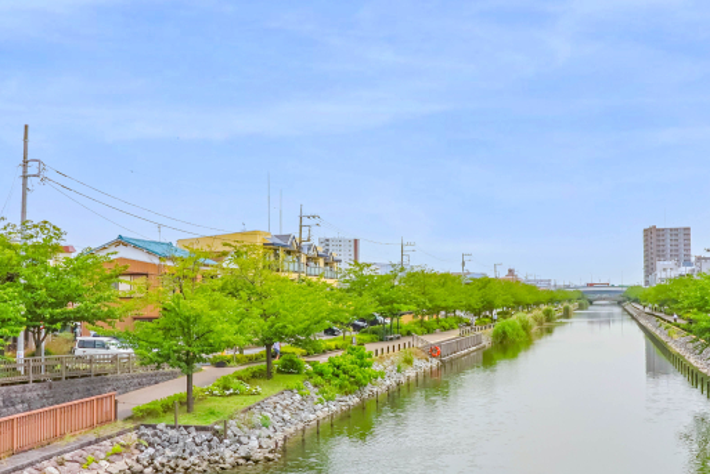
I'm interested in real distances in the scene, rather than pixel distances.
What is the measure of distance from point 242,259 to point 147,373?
9313 mm

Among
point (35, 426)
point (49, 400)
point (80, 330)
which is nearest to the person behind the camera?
point (35, 426)

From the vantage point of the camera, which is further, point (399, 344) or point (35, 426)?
point (399, 344)

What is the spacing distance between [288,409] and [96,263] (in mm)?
10585

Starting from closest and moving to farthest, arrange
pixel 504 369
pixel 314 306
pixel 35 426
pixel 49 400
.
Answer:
pixel 35 426
pixel 49 400
pixel 314 306
pixel 504 369

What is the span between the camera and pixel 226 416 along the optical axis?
99.0 feet

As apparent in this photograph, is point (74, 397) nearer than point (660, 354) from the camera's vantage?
Yes

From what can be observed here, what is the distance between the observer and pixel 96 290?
112 ft

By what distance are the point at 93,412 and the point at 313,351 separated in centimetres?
1964

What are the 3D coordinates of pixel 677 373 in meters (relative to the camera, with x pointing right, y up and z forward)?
(23.87, -10.17, 58.47)

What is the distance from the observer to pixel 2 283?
1309 inches

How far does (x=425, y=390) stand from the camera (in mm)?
48845

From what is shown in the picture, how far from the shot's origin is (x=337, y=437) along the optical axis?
108 ft

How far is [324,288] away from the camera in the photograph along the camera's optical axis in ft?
179

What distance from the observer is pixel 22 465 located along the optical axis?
22390 millimetres

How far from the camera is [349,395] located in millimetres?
43621

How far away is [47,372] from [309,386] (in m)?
13.6

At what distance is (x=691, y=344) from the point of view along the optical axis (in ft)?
232

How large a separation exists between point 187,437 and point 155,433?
1159 millimetres

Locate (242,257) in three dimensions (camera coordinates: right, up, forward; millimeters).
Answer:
(-6261, -1197, 45085)

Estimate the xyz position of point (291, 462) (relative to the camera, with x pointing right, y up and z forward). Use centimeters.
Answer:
(-223, -790, 2786)

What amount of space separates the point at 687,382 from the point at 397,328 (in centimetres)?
3101
